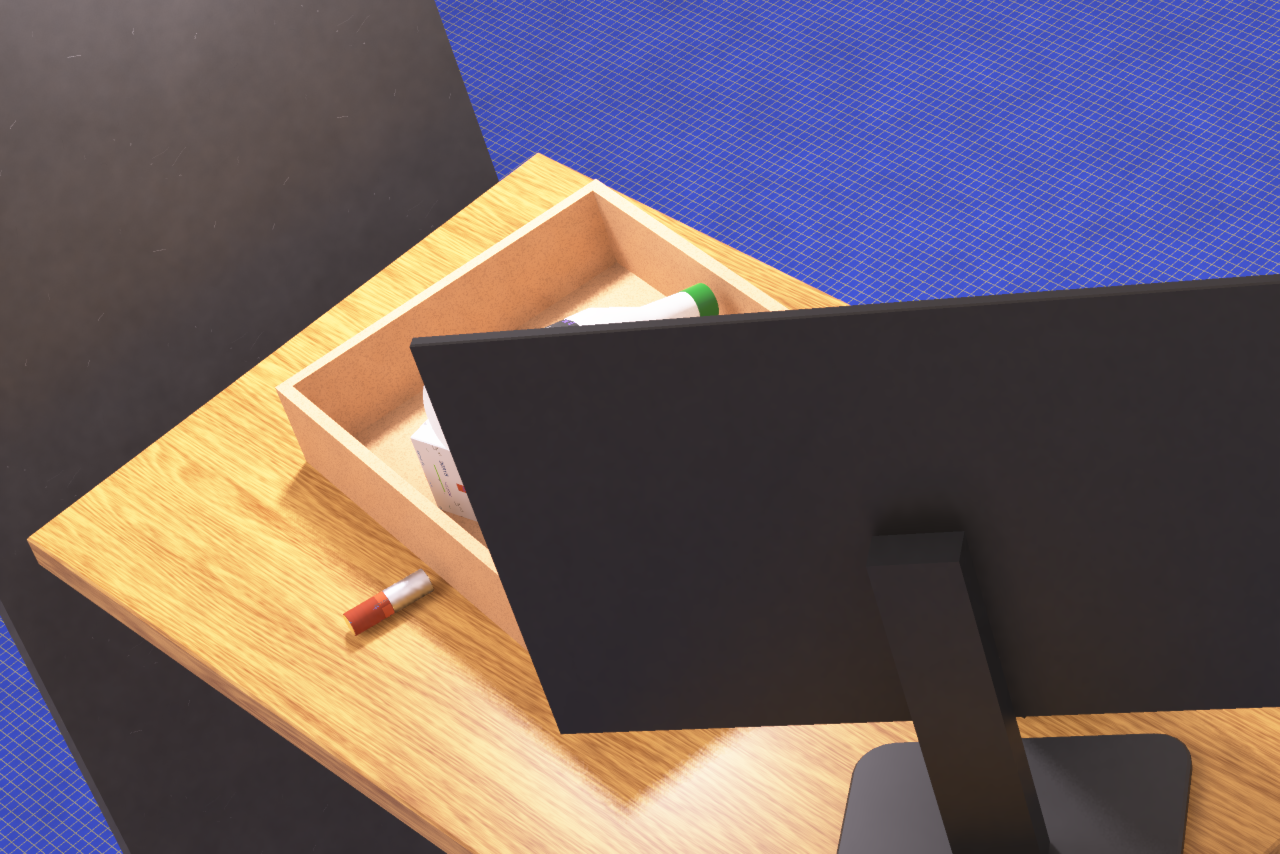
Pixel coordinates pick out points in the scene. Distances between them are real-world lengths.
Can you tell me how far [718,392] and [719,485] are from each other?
74 millimetres

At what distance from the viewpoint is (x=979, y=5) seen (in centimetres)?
445.1

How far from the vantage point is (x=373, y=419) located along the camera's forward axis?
2.804 m

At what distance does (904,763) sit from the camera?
94.18 inches

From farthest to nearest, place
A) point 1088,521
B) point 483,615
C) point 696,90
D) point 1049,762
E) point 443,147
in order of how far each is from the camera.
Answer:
point 696,90 → point 443,147 → point 483,615 → point 1049,762 → point 1088,521

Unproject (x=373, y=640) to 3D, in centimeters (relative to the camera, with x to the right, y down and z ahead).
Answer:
(-18.8, 15.1, 262.7)

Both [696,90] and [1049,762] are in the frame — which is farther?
[696,90]

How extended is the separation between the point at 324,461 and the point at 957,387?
2.623 ft

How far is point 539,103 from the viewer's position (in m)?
4.534

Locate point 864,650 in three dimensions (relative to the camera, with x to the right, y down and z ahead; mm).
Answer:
(135, 134, 2226)

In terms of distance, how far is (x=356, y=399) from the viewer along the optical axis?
9.142 ft

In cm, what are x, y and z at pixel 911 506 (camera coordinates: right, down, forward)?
(15.6, 4.6, 213.7)

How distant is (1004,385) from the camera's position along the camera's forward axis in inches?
81.06

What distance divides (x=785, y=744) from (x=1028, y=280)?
5.486 feet

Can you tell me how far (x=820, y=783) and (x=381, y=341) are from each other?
562 mm

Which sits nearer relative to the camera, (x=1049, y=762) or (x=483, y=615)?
(x=1049, y=762)

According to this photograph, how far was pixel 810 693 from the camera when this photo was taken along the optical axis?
226.1 centimetres

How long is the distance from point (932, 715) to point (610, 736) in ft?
1.122

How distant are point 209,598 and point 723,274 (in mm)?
443

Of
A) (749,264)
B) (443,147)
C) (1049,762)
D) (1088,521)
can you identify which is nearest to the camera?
(1088,521)

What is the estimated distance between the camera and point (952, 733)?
2222 millimetres

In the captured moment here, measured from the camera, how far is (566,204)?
9.274ft

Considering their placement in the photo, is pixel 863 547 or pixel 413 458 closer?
pixel 863 547
